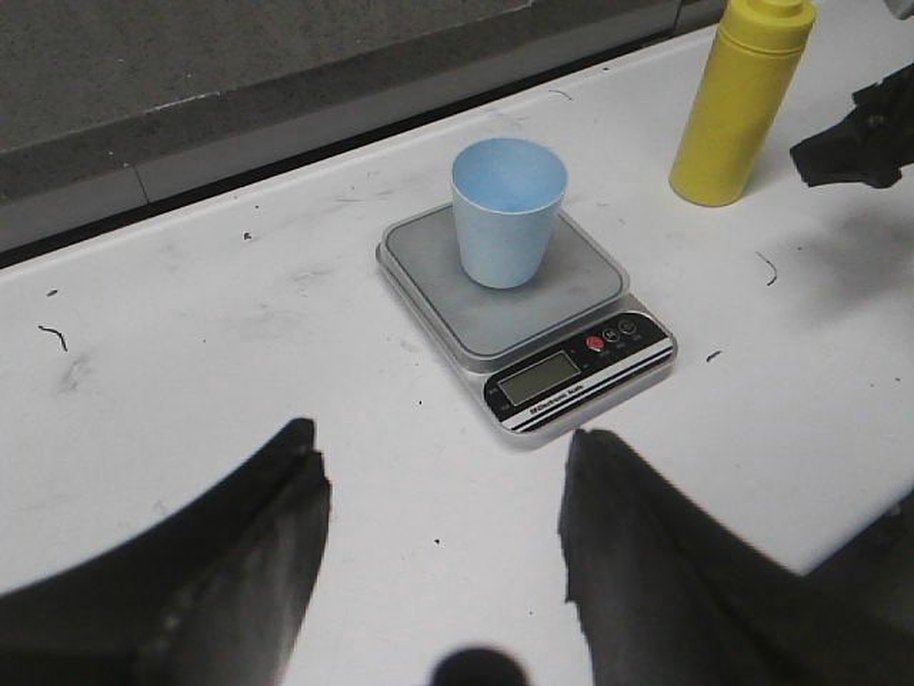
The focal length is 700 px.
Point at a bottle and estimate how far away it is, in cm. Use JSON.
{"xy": [760, 42], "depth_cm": 49.3}
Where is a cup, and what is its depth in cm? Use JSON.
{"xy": [509, 182], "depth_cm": 48.4}
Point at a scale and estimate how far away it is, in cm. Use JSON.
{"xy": [550, 350], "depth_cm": 47.6}
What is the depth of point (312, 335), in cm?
51.0
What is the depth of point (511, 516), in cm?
42.2
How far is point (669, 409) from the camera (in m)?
0.47
